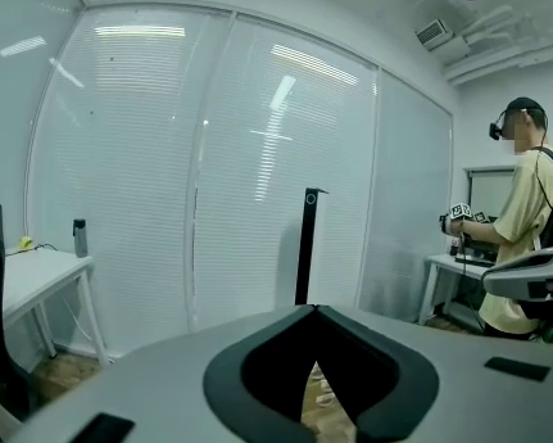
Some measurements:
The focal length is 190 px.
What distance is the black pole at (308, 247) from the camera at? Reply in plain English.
It's roughly 91 cm from the lens.
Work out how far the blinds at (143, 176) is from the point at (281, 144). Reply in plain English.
That's roughly 80 cm.
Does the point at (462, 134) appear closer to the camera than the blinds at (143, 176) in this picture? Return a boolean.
false
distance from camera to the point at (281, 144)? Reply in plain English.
111 cm from the camera.
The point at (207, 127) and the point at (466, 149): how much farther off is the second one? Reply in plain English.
46 cm behind.
